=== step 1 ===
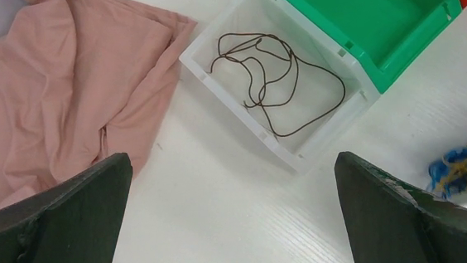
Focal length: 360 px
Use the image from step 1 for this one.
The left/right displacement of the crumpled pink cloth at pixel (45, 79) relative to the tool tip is twenty-four centimetres left.
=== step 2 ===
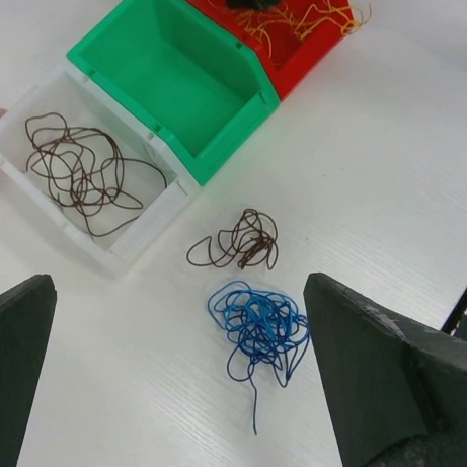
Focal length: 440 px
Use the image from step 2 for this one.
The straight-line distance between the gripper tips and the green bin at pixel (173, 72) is forty centimetres.
